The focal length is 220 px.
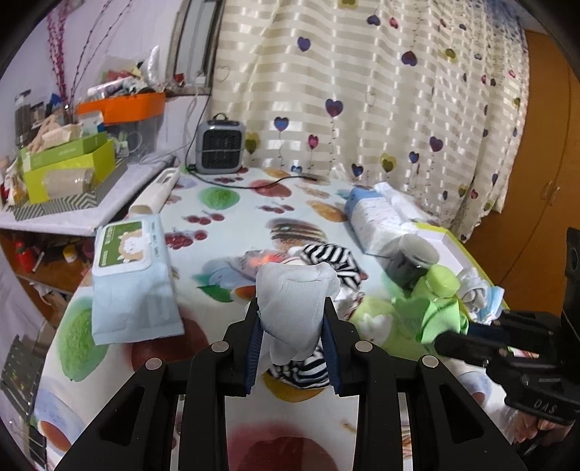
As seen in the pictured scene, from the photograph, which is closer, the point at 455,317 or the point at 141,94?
the point at 455,317

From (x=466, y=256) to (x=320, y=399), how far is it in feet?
1.418

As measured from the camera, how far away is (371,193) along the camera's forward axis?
1.304ft

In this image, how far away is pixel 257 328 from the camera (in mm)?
99

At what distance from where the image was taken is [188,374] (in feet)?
0.219

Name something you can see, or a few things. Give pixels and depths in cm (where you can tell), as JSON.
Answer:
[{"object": "fruit-print table", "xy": [232, 217], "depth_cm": 37.0}, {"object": "black-and-white striped cloth", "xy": [334, 261]}, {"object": "green cloth", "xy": [439, 319], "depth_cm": 10.4}, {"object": "wipes pack", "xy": [131, 275], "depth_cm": 15.9}, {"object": "heater", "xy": [219, 146], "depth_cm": 46.6}]

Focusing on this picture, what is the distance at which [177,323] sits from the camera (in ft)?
0.549

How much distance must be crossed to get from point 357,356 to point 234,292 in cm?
19.7

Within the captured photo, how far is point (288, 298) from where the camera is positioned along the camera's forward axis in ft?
0.327

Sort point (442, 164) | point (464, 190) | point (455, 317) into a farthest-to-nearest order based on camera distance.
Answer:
1. point (464, 190)
2. point (442, 164)
3. point (455, 317)

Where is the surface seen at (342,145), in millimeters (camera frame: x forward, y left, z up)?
(705, -184, 351)

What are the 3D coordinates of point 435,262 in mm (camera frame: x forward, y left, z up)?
(269, -208, -23)

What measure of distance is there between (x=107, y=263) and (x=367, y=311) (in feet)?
0.835

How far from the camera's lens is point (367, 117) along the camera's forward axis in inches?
24.24

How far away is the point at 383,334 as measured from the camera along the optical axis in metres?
0.188

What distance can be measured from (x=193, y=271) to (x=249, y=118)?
532 mm

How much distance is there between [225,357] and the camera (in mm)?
73

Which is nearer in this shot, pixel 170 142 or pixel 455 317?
pixel 455 317
